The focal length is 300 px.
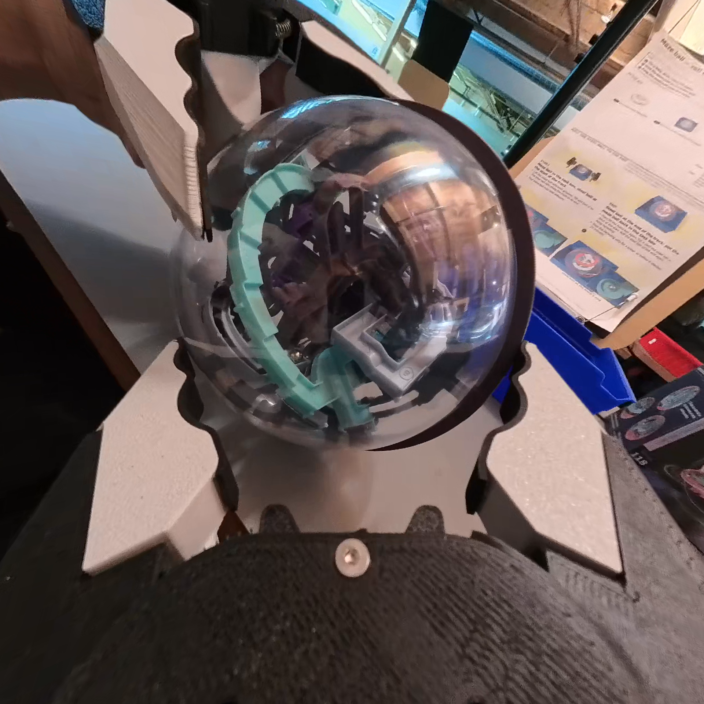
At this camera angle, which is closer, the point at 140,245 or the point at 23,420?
the point at 23,420

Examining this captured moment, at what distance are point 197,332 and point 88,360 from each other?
0.452 feet

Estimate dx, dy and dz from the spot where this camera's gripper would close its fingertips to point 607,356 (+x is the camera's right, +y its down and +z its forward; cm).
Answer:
(36.3, 2.0, 26.8)

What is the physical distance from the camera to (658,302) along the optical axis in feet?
1.472

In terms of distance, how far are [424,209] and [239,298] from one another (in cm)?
6.7

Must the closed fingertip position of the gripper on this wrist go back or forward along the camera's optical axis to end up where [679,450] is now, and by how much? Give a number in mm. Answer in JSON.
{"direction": "forward", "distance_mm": 219}

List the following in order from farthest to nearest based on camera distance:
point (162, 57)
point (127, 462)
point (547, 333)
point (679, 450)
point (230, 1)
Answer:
1. point (679, 450)
2. point (547, 333)
3. point (230, 1)
4. point (162, 57)
5. point (127, 462)

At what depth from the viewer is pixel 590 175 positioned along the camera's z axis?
1.599 ft

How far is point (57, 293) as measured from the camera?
209 millimetres

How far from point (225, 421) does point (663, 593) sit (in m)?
0.171

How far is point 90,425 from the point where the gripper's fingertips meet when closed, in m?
0.164

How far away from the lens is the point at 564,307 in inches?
18.38

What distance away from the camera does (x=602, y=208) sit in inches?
18.81

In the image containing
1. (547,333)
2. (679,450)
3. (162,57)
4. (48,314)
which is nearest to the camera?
(162,57)

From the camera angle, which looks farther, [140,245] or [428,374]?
[140,245]

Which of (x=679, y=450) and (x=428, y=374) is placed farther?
(x=679, y=450)

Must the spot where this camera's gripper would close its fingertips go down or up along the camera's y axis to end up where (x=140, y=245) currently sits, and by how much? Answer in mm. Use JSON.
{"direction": "up", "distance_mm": 66}

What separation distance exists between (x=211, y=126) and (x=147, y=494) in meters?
0.163

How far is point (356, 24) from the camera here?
4.983m

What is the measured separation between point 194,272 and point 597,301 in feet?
1.878

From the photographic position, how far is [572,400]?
0.088 metres

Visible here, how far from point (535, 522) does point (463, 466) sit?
20.9 centimetres

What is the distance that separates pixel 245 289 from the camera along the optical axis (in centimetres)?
9.4

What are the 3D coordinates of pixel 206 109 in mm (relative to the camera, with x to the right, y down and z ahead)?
(-69, -115, 140)

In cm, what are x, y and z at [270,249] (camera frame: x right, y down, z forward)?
(-2.7, -3.4, 9.7)

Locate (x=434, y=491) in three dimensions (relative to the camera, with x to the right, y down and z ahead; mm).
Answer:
(60, 101, 214)

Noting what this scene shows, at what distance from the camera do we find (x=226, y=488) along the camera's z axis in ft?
0.237
